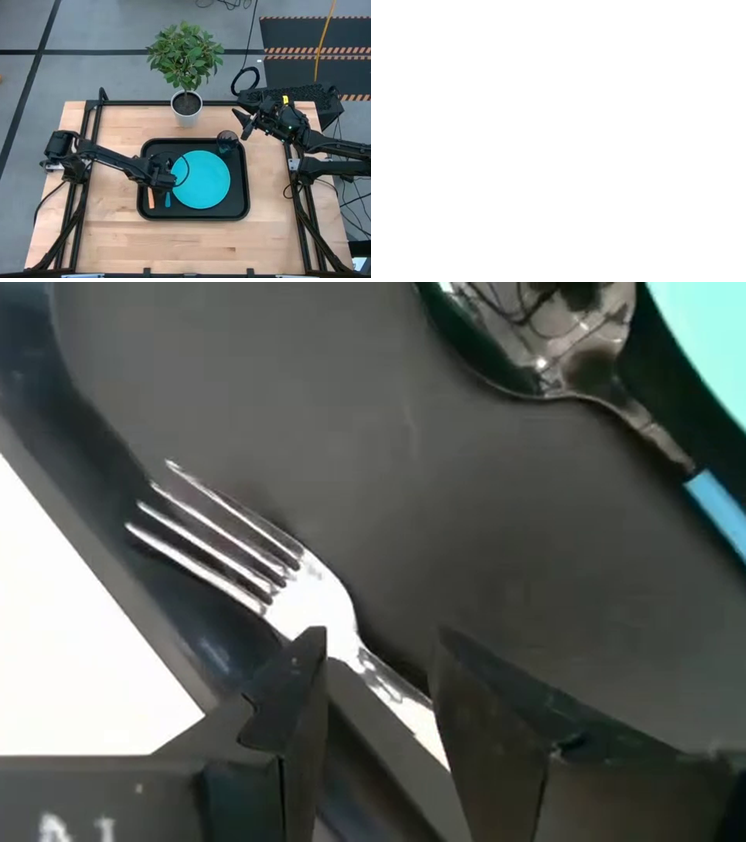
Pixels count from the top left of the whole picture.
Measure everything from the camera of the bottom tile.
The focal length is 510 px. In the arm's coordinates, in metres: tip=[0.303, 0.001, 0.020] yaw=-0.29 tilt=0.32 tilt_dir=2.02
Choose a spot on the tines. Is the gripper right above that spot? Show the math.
Tines: pixel (221, 539)
Going straight down, the gripper lands at: (394, 621)
Gap right in the image ≈ -0.052 m
Gap up in the image ≈ 0.023 m
Image right, in the arm's axes = (cos(yaw), sin(yaw)) = (cos(-0.29), sin(-0.29)) = (0.958, -0.286)
Image up, in the arm's axes = (-sin(yaw), cos(yaw)) = (0.286, 0.958)
Move = gap right × image right + gap up × image up = -0.052 × (0.958, -0.286) + 0.023 × (0.286, 0.958) = (-0.043, 0.037) m
Target = tip + move = (0.303, 0.001) + (-0.043, 0.037) = (0.260, 0.038) m
Distance to move = √((-0.043)² + 0.037²) = 0.057 m
Lined up (within 0.02 m)? 0.057 ≥ 0.02, so no
